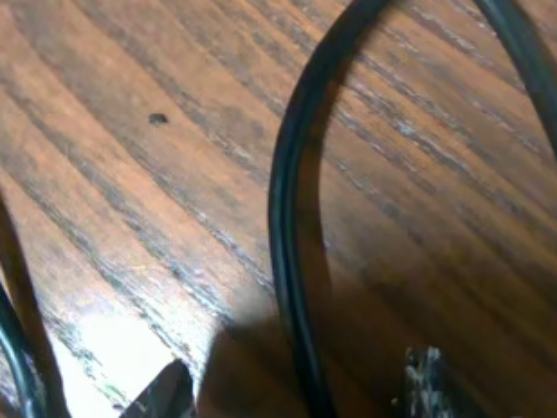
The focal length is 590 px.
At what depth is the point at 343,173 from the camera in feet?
0.337

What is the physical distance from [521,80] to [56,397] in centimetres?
10.0

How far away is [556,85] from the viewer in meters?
0.098

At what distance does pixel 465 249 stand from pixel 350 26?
1.73 inches

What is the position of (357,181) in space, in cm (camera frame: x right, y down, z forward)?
(1.4, -0.5, 10.2)

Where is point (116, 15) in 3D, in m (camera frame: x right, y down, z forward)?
(-0.031, -0.037, 0.111)

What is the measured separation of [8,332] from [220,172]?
0.160ft

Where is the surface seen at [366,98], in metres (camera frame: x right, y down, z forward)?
(0.016, -0.020, 0.103)

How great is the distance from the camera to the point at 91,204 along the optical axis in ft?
0.360

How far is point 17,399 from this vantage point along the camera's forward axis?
0.359 ft

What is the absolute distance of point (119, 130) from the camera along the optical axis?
0.360 ft

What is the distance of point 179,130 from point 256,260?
0.028m

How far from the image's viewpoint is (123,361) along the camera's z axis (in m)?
0.107

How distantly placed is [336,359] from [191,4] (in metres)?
0.070

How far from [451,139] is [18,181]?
81mm

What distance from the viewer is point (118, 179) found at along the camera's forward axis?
4.30 inches

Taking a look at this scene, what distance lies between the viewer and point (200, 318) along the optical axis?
10.5 cm

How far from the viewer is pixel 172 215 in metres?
0.107
